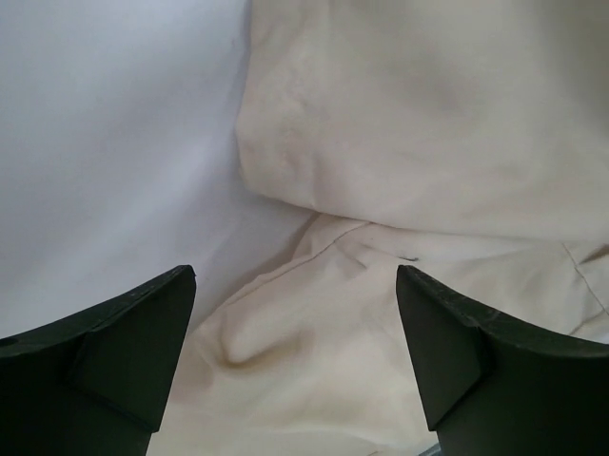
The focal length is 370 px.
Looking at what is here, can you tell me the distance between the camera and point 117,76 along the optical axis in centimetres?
19.0

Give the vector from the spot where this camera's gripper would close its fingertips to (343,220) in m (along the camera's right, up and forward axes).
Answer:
(0.028, 0.024, 0.078)

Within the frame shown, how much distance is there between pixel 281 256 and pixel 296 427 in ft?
0.457

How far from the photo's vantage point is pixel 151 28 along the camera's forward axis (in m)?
0.182

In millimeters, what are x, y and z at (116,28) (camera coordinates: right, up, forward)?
(-94, 101, 181)

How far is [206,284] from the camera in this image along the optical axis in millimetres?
242

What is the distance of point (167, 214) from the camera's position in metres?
0.221

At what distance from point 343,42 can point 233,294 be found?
0.537ft

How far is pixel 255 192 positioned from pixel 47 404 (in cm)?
16.2

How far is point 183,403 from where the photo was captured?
0.923ft

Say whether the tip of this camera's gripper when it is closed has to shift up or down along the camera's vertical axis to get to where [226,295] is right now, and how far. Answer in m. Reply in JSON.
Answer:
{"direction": "down", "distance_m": 0.025}

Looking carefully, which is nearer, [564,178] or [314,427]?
[564,178]

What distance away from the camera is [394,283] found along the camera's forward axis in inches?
9.61

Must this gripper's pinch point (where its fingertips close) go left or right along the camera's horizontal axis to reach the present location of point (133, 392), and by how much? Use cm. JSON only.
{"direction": "left", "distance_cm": 4.1}

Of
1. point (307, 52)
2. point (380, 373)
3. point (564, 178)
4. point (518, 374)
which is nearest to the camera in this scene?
point (518, 374)

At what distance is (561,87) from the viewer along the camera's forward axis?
197mm

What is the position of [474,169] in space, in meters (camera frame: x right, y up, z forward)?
(0.094, 0.036, 0.209)

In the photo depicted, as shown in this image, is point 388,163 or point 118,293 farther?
point 118,293

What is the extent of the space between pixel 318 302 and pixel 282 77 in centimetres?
14.1

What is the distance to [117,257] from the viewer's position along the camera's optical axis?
0.760 ft

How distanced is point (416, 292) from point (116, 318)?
0.291 ft

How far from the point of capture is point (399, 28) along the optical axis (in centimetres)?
18.5

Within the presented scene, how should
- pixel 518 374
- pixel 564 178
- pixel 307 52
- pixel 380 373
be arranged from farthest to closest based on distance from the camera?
1. pixel 380 373
2. pixel 564 178
3. pixel 307 52
4. pixel 518 374

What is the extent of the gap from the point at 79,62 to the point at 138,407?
0.568 ft

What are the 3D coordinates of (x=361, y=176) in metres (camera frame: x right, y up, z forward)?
(0.031, 0.033, 0.212)

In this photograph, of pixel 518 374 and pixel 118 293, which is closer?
pixel 518 374

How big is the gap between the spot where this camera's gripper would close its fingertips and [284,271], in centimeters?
9.1
